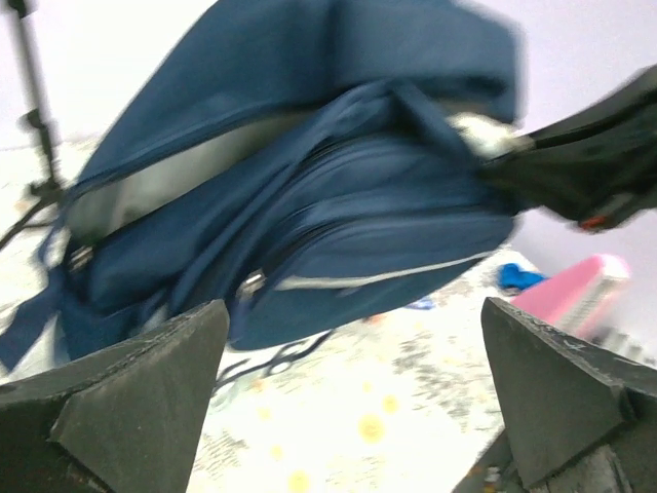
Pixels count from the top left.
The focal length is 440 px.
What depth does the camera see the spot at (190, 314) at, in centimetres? Roughly 12.5 centimetres from the viewpoint.
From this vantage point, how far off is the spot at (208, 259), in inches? Close to 9.9 inches.
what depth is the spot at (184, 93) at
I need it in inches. 8.5 inches, roughly.
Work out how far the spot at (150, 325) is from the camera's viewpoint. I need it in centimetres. It's about 27.8 centimetres away.
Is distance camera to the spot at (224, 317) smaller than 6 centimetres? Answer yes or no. No
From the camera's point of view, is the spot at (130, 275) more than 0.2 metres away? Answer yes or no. Yes
